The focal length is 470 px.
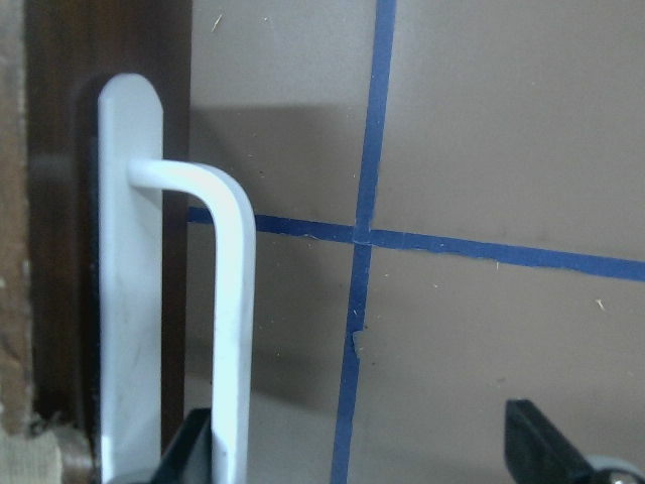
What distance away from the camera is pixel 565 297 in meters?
0.239

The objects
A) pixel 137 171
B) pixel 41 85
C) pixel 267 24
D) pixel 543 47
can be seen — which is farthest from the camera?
pixel 267 24

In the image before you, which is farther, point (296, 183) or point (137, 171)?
point (296, 183)

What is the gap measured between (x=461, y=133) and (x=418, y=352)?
0.397ft

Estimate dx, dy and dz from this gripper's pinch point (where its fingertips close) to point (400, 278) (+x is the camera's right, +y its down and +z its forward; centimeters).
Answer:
(2.9, -3.8, 9.9)

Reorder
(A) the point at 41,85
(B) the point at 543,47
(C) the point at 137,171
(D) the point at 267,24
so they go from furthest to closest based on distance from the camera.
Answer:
(D) the point at 267,24 > (B) the point at 543,47 > (C) the point at 137,171 > (A) the point at 41,85

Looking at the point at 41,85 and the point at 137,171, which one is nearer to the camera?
the point at 41,85

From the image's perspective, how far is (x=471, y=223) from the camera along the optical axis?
246mm

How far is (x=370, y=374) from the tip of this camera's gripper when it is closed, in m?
0.112

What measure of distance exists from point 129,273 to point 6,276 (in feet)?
0.103

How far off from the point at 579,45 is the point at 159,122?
0.200 m

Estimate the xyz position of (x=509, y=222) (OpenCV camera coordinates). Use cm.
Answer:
(9.4, -0.9, 24.1)

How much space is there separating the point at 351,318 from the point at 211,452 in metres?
0.143

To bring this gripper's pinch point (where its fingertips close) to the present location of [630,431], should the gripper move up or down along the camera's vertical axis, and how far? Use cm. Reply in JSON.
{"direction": "down", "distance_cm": 3.9}

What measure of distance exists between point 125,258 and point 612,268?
0.223 m

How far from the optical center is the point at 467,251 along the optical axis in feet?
0.814

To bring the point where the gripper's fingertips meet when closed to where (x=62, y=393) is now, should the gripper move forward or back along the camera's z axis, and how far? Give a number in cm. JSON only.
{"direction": "back", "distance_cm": 3.7}

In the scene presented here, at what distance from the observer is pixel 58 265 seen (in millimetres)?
120

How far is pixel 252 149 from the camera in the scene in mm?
271

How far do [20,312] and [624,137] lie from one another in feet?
0.832

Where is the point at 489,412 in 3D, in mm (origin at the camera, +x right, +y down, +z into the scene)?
(88, 95, 255)

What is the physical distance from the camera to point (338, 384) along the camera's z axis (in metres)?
0.274

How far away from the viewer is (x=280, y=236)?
10.73 inches

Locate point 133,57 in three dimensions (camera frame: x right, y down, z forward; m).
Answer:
(-0.059, -0.055, 0.142)

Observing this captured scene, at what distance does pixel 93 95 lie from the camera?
0.417 ft

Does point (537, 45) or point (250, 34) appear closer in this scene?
point (537, 45)

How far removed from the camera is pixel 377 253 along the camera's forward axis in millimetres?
260
